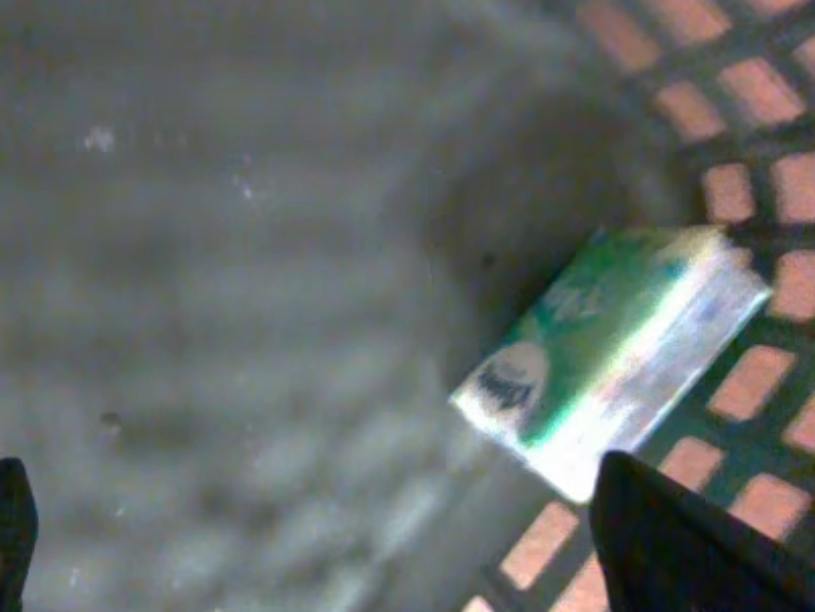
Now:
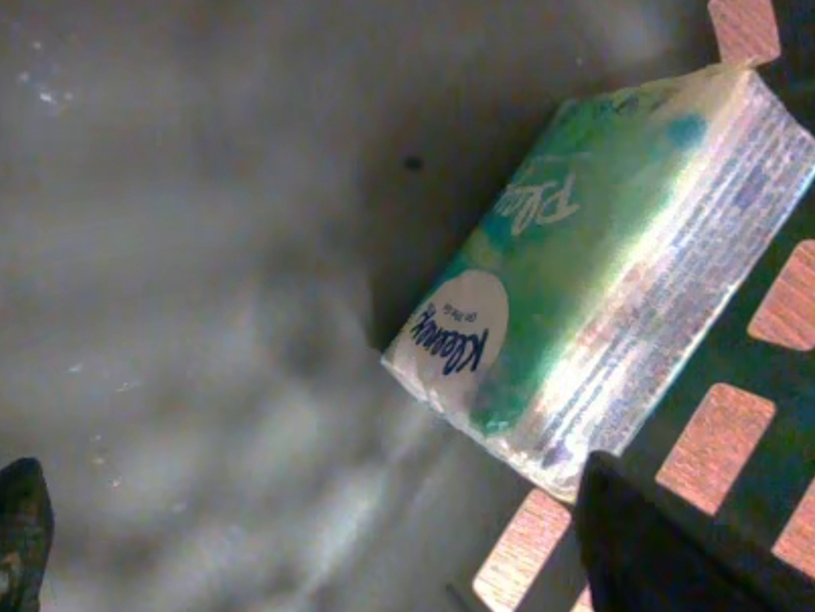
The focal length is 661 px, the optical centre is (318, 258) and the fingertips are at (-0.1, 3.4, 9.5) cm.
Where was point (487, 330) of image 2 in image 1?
[534, 382]
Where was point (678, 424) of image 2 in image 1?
[656, 461]
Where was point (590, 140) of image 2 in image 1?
[612, 264]
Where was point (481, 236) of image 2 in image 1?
[532, 318]
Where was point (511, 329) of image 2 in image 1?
[548, 383]
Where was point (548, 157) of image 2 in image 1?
[582, 269]
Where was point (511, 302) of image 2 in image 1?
[550, 366]
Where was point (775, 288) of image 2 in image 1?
[730, 376]
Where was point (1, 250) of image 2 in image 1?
[201, 292]
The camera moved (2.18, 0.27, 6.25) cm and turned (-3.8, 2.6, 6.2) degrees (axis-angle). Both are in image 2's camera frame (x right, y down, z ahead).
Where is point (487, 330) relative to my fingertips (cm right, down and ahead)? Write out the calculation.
Same point in image 1: (534, 382)
Lens distortion: small
With the camera's turn undone = (534, 382) rotated by (3.8, -2.6, -6.2) degrees = (509, 314)
Shift in x = 509 − 487 = 22 px
Pixels from centre = 509 − 318 = 191 px
Depth = (focal length × move right − pixels from centre × move ahead) / shift = (661 × 2.18 − 191 × 6.25) / 22 = (1440.98 − 1193.75) / 22 = 247.23 / 22 = 11.2 cm
Right of the camera = (x − centre x) × depth / focal length = (487 − 318) × 11.2 / 661 = 2.9 cm
Down from the camera = (y − centre y) × depth / focal length = (330 − 258) × 11.2 / 661 = 1.2 cm
Offset = (right, down, depth) − fingertips = (2.9, 1.2, 11.2) − (-0.1, 3.4, 9.5) = (3.0, -2.2, 1.7) cm
Would closing now pinch that exact spot? no
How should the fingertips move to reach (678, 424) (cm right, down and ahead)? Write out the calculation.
Same point in image 1: (656, 461)
Lens distortion: small
With the camera's turn undone = (656, 461) rotated by (3.8, -2.6, -6.2) degrees = (631, 376)
Shift in y = 376 − 424 = -48 px
Pixels from centre = 376 − 258 = 118 px
Depth = (focal length × move down − pixels from centre × move ahead) / shift = (661 × 0.27 − 118 × 6.25) / (-48) = (178.47 − 737.5) / (-48) = -559.03 / (-48) = 11.6 cm
Right of the camera = (x − centre x) × depth / focal length = (678 − 318) × 11.6 / 661 = 6.3 cm
Down from the camera = (y − centre y) × depth / focal length = (424 − 258) × 11.6 / 661 = 2.9 cm
Offset = (right, down, depth) − fingertips = (6.3, 2.9, 11.6) − (-0.1, 3.4, 9.5) = (6.4, -0.5, 2.1) cm
Would closing now pinch that exact spot? no
